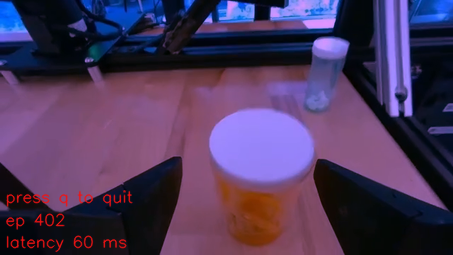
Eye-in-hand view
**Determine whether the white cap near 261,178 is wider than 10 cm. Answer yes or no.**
no

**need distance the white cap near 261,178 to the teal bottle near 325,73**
~14.2 cm

